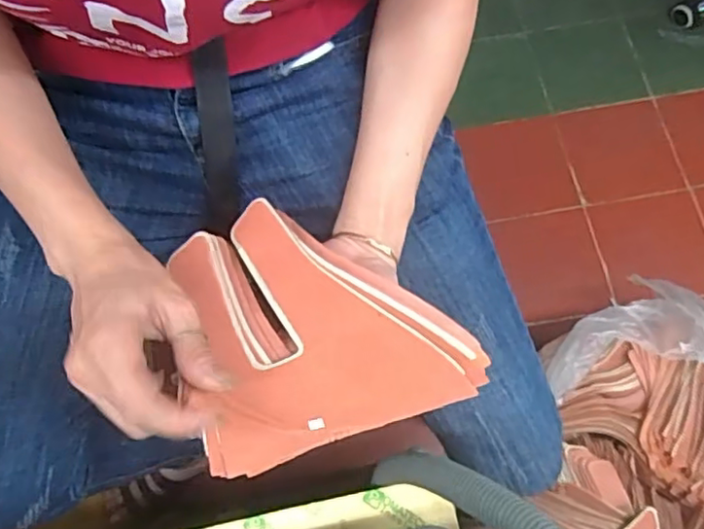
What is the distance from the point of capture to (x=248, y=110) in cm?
44.2

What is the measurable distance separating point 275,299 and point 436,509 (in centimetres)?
22.6

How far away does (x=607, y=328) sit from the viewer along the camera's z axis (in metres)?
0.765

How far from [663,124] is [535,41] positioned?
11.52 inches

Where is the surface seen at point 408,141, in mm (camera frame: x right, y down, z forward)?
(40, -86, 432)

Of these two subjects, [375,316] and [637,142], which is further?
[637,142]

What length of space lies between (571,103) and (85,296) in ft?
3.501

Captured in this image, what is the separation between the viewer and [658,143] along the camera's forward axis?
1.149m

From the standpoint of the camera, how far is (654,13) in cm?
122.3

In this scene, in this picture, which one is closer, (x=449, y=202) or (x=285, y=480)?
(x=449, y=202)

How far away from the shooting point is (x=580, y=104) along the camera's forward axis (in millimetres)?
1177

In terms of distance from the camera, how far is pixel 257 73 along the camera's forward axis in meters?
0.441

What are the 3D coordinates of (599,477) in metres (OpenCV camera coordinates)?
(0.329, 0.284, 0.822)

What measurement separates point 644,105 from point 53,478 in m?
1.145

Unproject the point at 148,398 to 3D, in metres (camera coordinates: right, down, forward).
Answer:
(-0.098, 0.065, 0.298)

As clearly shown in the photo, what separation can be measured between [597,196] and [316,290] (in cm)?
87.5

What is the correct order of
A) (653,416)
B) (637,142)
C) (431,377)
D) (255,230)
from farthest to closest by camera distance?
(637,142)
(653,416)
(255,230)
(431,377)

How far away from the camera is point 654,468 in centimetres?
82.1

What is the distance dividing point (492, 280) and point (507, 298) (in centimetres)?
2.3

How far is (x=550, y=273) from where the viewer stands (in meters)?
1.120

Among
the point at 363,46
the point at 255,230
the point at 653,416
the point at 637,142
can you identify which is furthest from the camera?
the point at 637,142

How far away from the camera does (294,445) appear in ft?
1.171

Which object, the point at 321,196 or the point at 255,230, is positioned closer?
the point at 255,230
